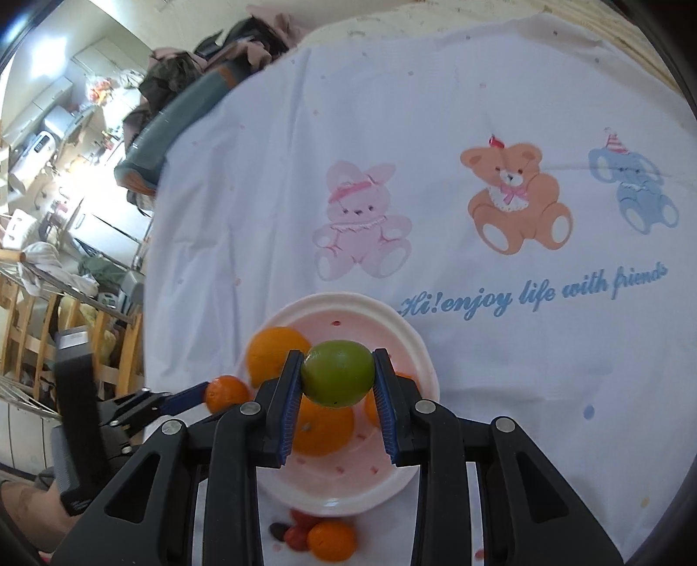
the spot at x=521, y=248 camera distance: 7.2 inches
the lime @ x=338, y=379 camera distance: 3.9 inches
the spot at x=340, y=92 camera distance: 14.5 inches
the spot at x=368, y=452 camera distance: 7.4 inches
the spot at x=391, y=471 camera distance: 6.3 inches
